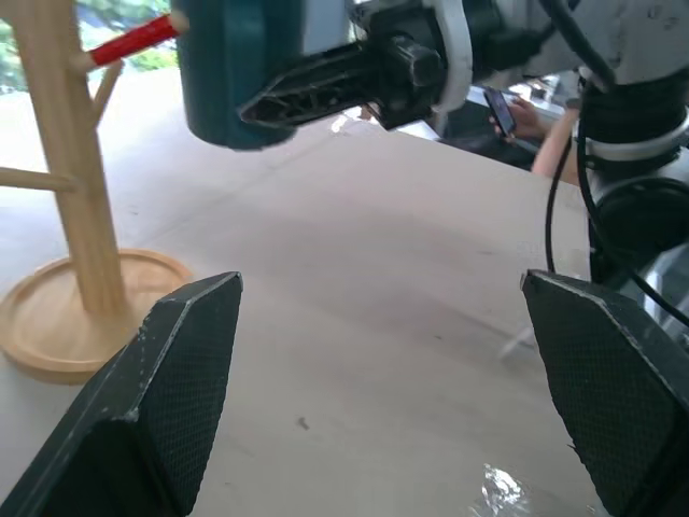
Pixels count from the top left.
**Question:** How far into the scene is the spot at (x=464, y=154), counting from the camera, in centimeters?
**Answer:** 66.6 centimeters.

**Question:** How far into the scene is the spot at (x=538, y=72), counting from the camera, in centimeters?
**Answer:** 23.4 centimeters.

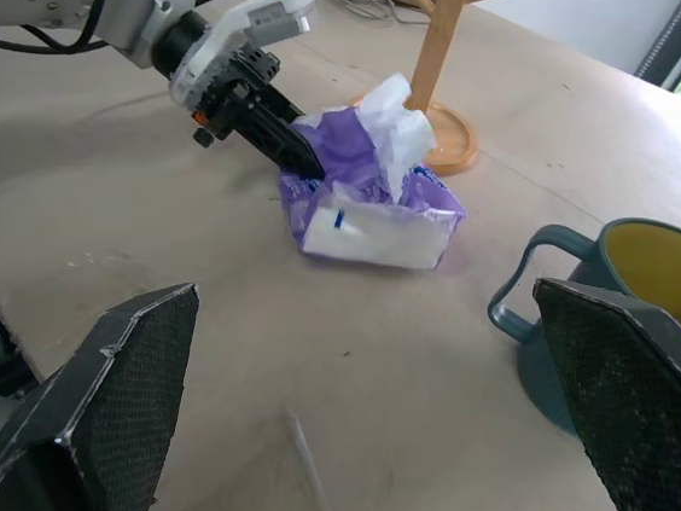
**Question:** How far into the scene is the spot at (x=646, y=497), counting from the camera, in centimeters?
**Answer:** 7.0 centimeters.

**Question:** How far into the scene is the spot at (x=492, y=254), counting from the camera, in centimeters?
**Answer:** 33.0 centimeters.

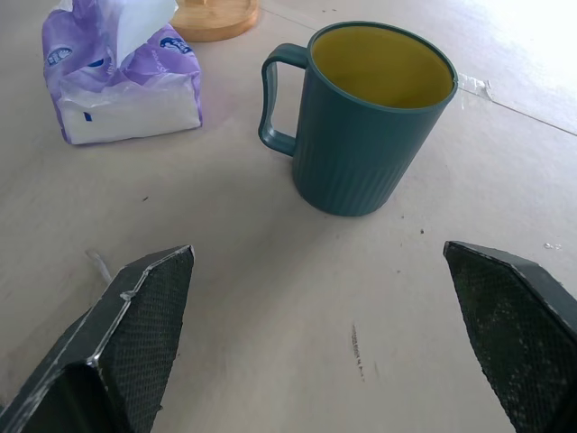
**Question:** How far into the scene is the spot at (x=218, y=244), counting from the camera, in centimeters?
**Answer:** 21.0 centimeters.

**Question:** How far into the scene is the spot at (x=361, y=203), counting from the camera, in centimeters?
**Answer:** 21.9 centimeters.

